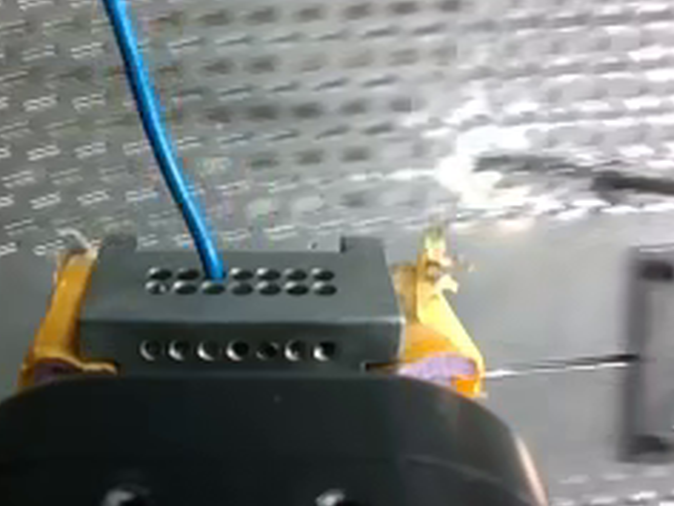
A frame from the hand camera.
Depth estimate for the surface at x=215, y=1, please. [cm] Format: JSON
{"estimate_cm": 36.8}
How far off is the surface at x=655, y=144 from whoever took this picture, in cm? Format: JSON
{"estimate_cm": 41.3}
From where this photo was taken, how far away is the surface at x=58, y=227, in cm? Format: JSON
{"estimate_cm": 37.4}
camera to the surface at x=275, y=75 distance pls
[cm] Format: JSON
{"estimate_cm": 37.8}
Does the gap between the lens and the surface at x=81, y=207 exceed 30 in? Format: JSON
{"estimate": false}
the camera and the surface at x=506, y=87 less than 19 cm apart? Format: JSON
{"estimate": false}
